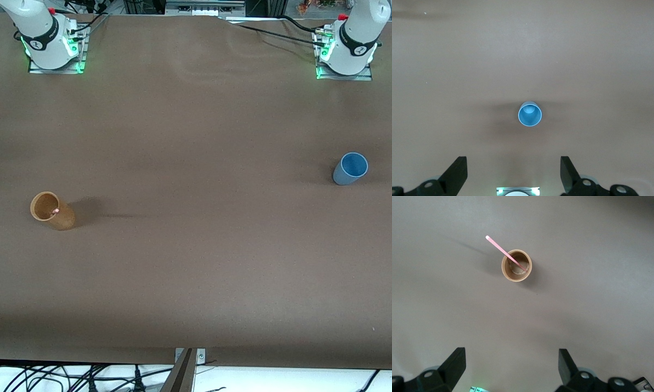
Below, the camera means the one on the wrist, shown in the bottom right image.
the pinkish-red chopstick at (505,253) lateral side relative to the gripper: left
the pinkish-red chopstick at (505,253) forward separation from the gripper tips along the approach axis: 26.2 cm
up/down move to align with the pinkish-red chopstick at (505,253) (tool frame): up 13.7 cm
